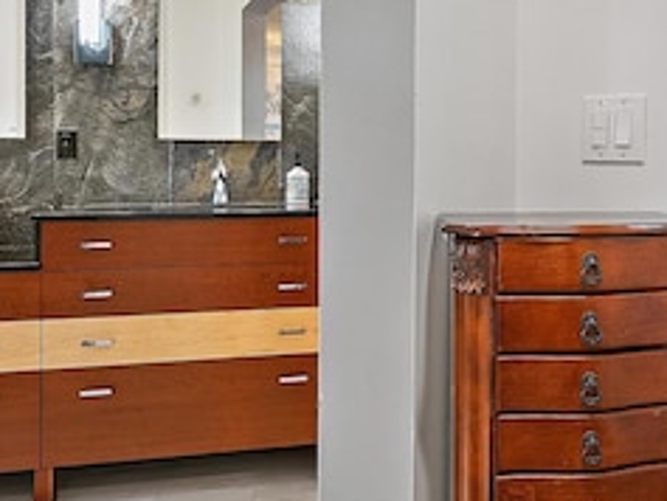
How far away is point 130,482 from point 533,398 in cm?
254

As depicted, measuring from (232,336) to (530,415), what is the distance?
2.11 meters

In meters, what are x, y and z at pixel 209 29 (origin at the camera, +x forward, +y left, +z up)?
(3.79, 0.50, 0.95)

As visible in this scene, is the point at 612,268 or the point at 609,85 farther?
the point at 609,85

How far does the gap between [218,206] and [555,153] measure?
7.20ft

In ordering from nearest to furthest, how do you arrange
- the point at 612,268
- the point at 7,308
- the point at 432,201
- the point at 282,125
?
the point at 612,268 → the point at 432,201 → the point at 7,308 → the point at 282,125

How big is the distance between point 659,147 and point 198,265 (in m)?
2.07

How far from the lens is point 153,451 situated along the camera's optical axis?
3.33 metres

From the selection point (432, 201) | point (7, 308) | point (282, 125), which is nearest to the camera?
point (432, 201)

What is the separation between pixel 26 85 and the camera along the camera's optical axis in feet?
12.4

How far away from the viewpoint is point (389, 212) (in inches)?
61.2

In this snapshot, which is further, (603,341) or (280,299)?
(280,299)

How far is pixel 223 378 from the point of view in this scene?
332 centimetres

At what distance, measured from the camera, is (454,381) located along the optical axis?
145cm

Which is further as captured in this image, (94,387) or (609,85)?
(94,387)

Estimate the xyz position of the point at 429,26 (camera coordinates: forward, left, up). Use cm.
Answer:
(150, -17, 40)

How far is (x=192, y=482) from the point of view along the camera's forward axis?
11.5 ft

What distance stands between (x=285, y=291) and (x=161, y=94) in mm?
1081

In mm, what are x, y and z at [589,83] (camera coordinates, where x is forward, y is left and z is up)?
(1627, -505, 331)

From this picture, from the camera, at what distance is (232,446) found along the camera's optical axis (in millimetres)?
3357

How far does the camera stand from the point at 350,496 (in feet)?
5.54

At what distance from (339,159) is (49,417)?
2.02m

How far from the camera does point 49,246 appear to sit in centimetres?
324
